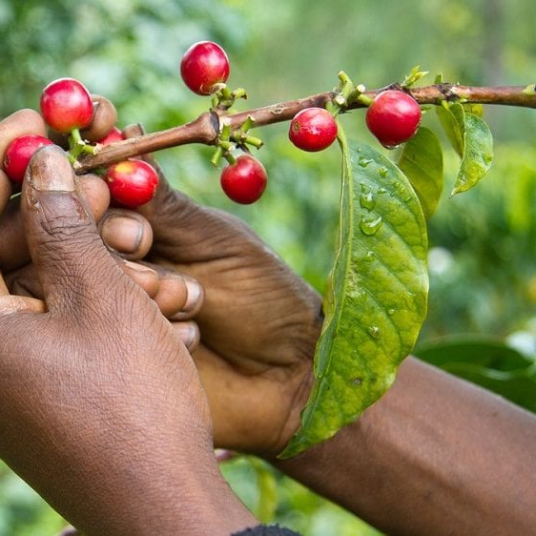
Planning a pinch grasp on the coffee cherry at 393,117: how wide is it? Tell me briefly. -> I'd estimate 1.4 centimetres.
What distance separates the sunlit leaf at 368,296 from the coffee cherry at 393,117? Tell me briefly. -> Looks like 5.0 centimetres.
